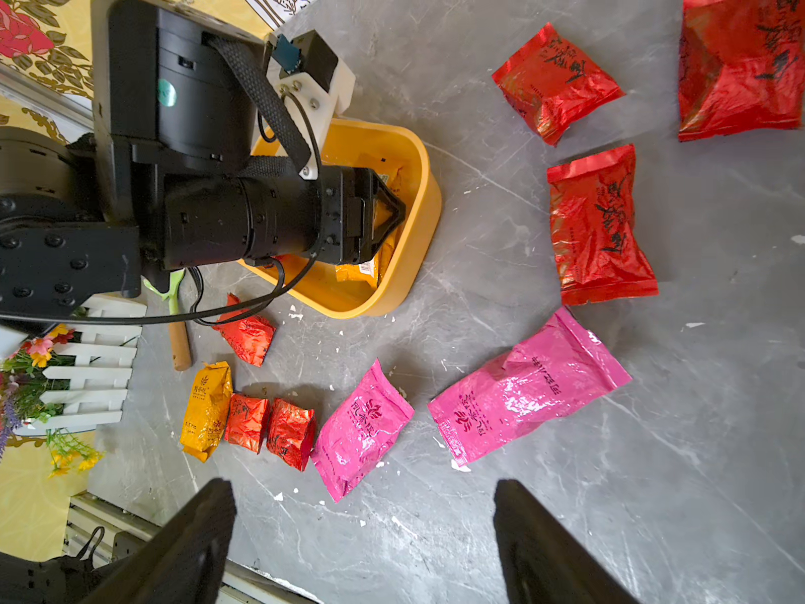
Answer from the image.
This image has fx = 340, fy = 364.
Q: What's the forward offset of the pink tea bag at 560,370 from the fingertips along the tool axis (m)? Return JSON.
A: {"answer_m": 0.117}
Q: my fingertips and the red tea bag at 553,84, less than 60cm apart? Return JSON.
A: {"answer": true}
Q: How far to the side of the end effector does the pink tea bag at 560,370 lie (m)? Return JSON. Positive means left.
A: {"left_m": -0.129}
